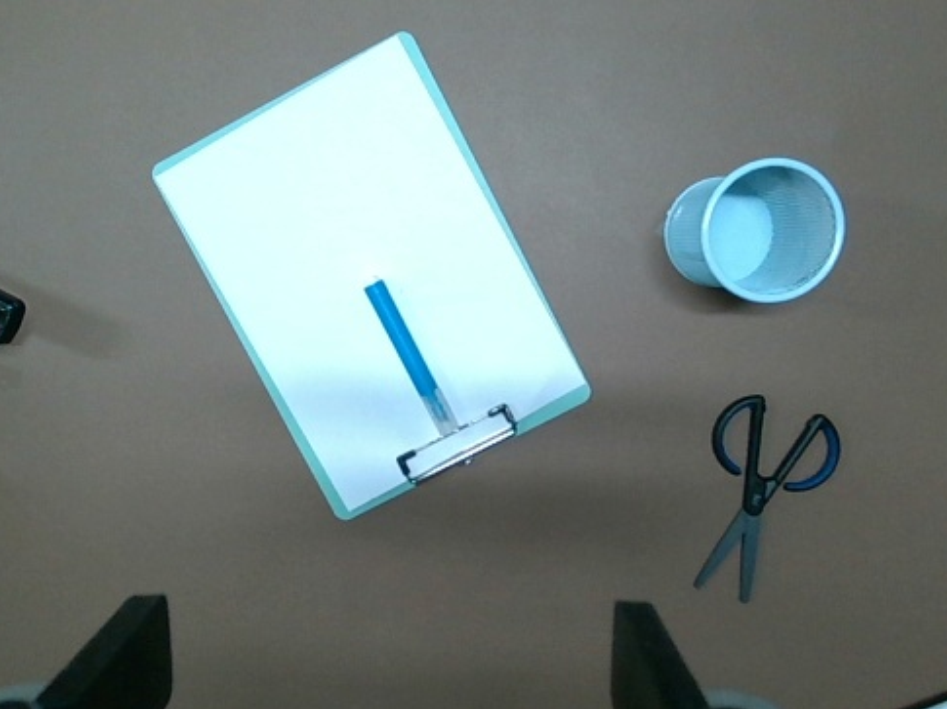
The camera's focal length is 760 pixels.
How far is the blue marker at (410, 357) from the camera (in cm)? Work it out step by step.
True span ≈ 12.8 cm
Endpoints: (372, 283), (450, 432)
Span in the image = sqrt((450 - 372)^2 + (432 - 283)^2) = 168 px
Distance from the camera = focal length * true span / span in the image = 760 * 12.8 / 168 = 57.9 cm
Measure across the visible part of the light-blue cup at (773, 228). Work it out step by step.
True span ≈ 11.0 cm
Endpoints: (676, 265), (839, 205)
Span in the image = sqrt((839 - 676)^2 + (265 - 205)^2) = 174 px
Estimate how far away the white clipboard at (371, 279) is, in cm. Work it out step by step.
True span ≈ 22.1 cm
Endpoints: (245, 346), (501, 212)
Span in the image = sqrt((501 - 245)^2 + (346 - 212)^2) = 289 px
Distance from the camera = focal length * true span / span in the image = 760 * 22.1 / 289 = 58.1 cm
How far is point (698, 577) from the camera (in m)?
0.59
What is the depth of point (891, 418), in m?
0.58
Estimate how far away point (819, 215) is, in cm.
48.5
